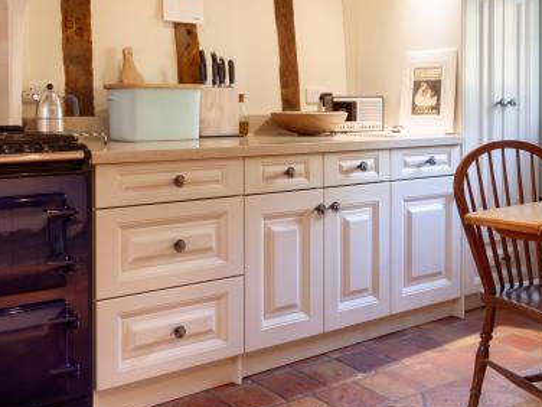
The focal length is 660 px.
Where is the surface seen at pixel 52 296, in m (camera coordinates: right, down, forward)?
(-0.70, 0.29, 2.05)

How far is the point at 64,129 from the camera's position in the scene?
2.73 m

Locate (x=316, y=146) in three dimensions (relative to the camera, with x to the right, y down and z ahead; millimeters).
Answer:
(173, -242, 2732)

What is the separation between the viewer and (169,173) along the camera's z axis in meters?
2.29

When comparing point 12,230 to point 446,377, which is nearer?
point 12,230

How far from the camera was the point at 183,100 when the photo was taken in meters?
2.85

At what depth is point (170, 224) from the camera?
234 cm

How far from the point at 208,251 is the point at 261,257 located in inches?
10.1

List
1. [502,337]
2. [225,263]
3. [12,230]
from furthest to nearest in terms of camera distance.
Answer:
1. [502,337]
2. [225,263]
3. [12,230]

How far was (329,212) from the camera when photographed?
2.84 meters

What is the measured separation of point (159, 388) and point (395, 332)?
1.31 metres

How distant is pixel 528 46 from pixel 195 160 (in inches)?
94.0

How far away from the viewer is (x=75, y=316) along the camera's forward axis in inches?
82.9

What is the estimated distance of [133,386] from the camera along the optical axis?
238 centimetres

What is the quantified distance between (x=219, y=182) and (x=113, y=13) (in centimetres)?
111

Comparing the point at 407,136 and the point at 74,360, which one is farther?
the point at 407,136

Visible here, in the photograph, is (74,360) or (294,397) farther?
(294,397)

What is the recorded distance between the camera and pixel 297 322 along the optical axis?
279 cm

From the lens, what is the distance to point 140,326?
230 cm

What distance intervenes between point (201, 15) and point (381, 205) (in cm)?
129

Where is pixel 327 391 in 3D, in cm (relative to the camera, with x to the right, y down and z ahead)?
(20, 70, 265)

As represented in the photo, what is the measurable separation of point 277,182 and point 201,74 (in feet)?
2.88

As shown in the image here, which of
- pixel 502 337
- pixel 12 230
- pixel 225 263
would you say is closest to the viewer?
pixel 12 230
